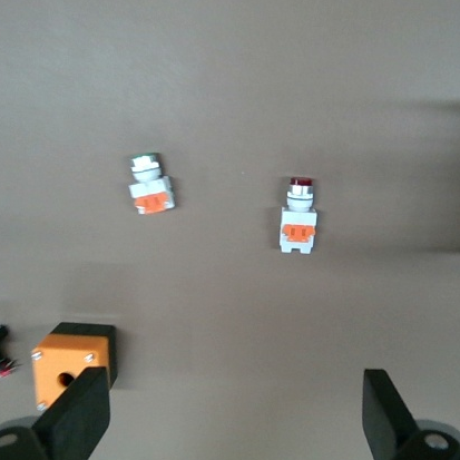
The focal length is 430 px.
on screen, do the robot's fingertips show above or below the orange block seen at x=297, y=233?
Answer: Below
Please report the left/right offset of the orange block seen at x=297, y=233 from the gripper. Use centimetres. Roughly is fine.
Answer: Right 5 cm
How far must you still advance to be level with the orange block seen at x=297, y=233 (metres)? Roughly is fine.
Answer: 0.31 m
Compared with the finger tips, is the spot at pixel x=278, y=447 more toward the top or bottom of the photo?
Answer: Bottom
